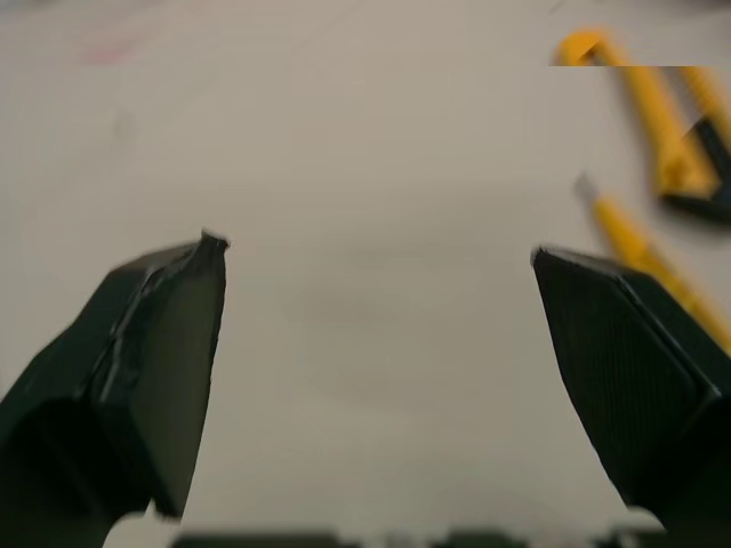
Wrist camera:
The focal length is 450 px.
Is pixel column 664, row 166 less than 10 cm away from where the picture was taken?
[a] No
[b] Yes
a
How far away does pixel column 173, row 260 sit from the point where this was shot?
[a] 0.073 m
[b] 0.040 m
a
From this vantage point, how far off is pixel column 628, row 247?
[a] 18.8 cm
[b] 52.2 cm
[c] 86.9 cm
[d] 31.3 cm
a
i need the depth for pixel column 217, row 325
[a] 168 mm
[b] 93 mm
b
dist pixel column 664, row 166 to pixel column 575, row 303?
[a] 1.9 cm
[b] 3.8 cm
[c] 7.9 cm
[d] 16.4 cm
d
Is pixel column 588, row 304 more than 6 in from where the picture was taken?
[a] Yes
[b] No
b
